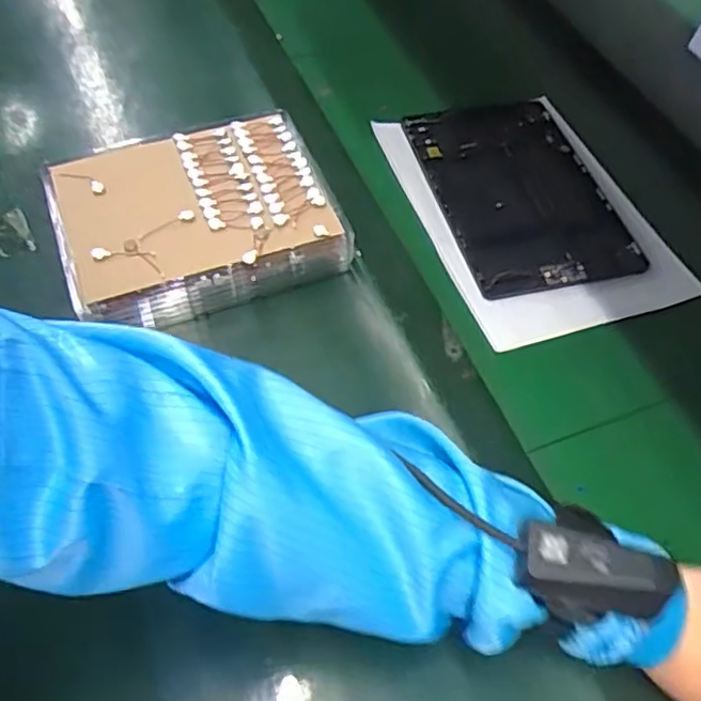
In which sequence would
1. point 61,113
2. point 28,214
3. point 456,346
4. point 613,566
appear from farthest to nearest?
point 61,113 > point 28,214 > point 456,346 > point 613,566

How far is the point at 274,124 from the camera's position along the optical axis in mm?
605

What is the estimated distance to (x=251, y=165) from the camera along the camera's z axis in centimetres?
57.7

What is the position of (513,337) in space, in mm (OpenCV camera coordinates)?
(129, -11, 552)

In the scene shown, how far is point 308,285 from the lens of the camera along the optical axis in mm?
552

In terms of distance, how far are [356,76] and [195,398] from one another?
2.939ft

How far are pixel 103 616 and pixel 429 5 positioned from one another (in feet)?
2.94

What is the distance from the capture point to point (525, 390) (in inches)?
20.49

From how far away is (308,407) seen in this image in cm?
32.4

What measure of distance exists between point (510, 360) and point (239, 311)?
21.4cm

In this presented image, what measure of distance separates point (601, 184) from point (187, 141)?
38.2 centimetres

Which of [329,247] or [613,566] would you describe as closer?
[613,566]

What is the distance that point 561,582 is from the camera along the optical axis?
319 millimetres

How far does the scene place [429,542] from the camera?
1.067 ft

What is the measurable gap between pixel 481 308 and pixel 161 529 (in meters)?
0.35

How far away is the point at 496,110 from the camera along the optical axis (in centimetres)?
69.3

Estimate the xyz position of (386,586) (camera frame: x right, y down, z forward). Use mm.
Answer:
(17, 111, 326)

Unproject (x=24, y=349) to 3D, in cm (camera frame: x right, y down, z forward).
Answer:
(-11.7, 0.0, 24.8)

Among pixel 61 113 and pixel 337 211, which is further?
pixel 61 113

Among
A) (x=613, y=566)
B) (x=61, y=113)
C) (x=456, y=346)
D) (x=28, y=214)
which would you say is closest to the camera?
(x=613, y=566)

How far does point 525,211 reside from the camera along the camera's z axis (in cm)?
62.6

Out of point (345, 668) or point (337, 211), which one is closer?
point (345, 668)

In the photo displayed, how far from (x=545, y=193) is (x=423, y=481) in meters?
0.39
